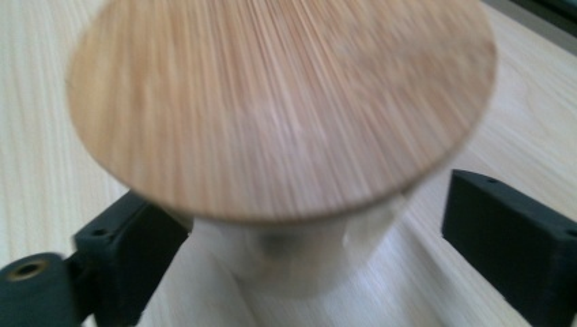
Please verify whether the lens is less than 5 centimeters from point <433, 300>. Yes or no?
No
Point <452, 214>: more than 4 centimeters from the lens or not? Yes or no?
Yes
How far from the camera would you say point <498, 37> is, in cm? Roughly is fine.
The camera is 17 centimeters from point <498, 37>.
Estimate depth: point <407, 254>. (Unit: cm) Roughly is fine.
11 centimeters from the camera.
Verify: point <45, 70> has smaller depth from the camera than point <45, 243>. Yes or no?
No
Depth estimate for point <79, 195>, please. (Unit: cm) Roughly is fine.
That's 13 centimeters.
